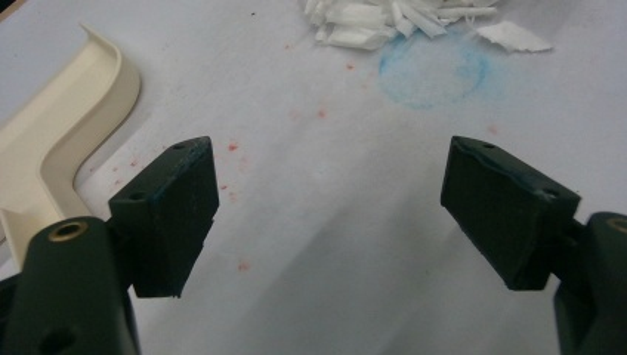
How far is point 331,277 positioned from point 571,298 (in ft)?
0.227

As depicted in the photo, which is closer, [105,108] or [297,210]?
[297,210]

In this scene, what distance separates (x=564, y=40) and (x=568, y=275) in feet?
0.361

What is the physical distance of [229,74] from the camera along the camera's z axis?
18.0cm

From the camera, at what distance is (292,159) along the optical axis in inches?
5.63

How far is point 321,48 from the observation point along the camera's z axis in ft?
0.552

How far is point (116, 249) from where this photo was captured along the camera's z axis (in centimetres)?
6.9

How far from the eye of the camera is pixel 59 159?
0.168 metres

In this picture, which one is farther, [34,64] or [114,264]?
[34,64]

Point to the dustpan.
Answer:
(65, 124)

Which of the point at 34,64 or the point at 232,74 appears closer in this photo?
the point at 232,74

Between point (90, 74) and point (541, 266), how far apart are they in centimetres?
26.7

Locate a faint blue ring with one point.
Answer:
(432, 70)

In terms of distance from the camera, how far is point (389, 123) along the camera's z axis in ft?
0.449

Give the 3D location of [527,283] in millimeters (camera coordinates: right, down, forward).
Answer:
(50, 25, 75)

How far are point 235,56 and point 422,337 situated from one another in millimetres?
167

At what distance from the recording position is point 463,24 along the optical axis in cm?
14.8

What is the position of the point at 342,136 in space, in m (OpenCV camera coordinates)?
(0.012, -0.018, 0.141)

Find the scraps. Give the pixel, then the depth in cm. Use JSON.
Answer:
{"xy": [400, 19], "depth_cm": 15.8}

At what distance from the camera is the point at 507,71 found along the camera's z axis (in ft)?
0.432
